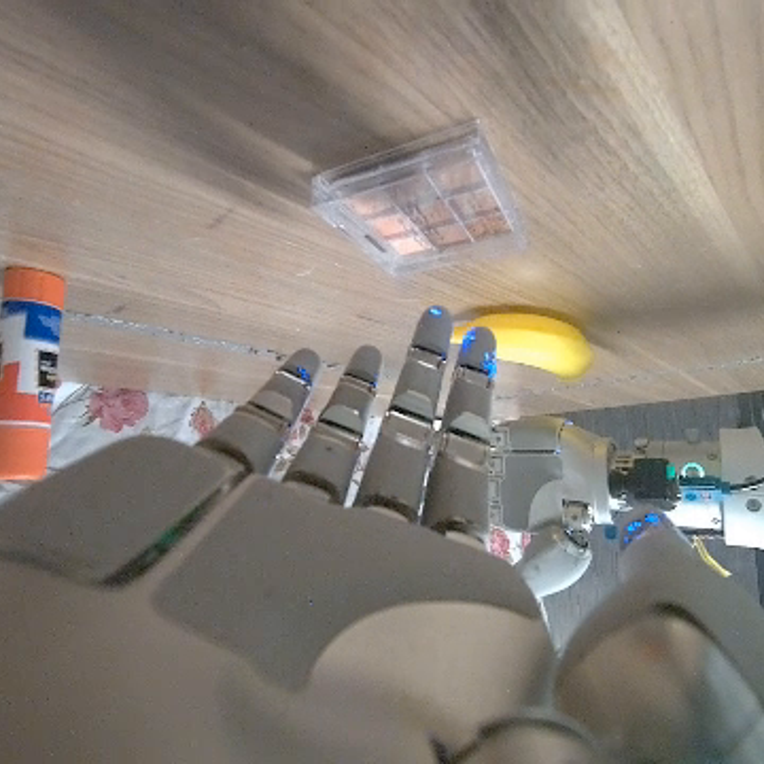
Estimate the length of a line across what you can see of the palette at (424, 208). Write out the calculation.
Physical size ≈ 7.1 cm
Endpoints: (347, 235), (501, 182)
Apparent size = √((501 - 347)² + (235 - 182)²) = 163 px
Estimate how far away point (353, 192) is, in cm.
18.1
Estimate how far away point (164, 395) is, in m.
0.597
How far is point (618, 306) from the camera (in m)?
0.327
